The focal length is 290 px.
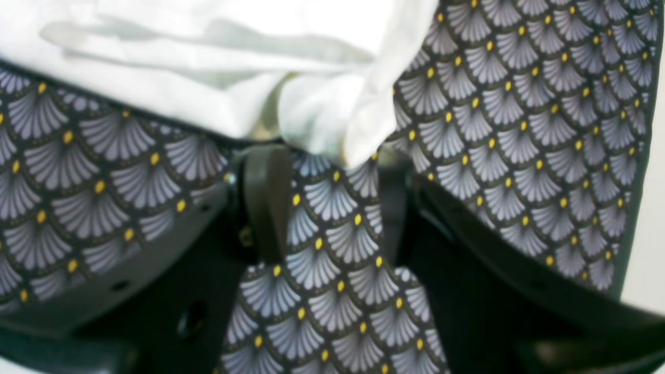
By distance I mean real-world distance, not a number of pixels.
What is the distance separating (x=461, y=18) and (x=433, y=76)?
44 millimetres

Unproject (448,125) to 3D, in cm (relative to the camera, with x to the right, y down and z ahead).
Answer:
(7.1, -3.8, 17.7)

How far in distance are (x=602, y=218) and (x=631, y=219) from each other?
29 mm

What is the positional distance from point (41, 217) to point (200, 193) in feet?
0.237

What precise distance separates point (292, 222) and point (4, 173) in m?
0.137

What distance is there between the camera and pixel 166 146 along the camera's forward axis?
14.5cm

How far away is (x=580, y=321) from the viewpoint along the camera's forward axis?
0.044 meters

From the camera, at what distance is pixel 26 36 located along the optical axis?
13.0cm

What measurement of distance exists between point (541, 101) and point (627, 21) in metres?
0.105

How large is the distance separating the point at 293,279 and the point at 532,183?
16.8 centimetres

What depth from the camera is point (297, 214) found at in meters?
0.159

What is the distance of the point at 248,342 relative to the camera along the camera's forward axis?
154mm

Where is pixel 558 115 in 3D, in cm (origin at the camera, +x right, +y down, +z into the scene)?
(15.5, -4.9, 19.4)

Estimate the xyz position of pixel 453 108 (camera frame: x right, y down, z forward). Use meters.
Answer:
(0.075, -0.050, 0.179)

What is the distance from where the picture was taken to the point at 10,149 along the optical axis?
0.131 metres

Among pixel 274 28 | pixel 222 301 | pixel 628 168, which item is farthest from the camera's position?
pixel 628 168

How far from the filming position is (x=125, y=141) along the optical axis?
5.55 inches

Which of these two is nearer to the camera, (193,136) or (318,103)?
(318,103)

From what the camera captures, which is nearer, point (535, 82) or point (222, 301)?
point (222, 301)

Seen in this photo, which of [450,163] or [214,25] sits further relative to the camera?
[450,163]

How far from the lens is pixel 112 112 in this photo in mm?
140

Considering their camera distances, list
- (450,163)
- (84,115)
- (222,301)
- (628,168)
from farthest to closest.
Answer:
(628,168)
(450,163)
(84,115)
(222,301)

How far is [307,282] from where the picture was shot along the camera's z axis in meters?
0.162
